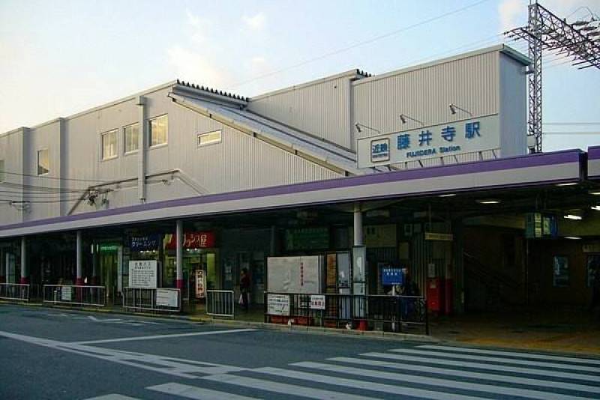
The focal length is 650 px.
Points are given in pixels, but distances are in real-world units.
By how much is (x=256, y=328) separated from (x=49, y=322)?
7792 mm

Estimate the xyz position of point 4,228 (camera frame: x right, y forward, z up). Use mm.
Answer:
(-18278, 40031, -1784)

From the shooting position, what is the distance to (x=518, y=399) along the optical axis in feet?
30.6

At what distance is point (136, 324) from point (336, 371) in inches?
490

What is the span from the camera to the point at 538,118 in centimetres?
3759

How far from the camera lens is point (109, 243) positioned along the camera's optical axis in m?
40.1

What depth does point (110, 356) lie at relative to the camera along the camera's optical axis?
14156 millimetres

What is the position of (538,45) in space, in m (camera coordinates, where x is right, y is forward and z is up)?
(14.13, 38.34, 9.16)

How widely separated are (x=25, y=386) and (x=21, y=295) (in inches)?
1133

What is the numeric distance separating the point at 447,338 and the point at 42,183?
33534 mm

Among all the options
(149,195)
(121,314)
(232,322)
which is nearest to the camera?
(232,322)

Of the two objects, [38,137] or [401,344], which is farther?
[38,137]

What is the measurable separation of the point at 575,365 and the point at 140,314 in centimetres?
1909

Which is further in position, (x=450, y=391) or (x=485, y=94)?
(x=485, y=94)

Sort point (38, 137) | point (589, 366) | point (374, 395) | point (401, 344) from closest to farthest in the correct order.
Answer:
point (374, 395), point (589, 366), point (401, 344), point (38, 137)

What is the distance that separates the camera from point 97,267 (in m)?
42.5

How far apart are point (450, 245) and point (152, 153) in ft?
55.8

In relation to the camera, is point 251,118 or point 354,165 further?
point 251,118

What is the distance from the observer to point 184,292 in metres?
34.7

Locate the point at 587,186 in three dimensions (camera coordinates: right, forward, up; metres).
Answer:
(7.20, 16.22, 0.35)

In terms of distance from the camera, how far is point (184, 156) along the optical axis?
32281 millimetres

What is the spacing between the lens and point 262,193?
22.2 m

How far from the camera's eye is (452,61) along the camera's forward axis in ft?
81.5
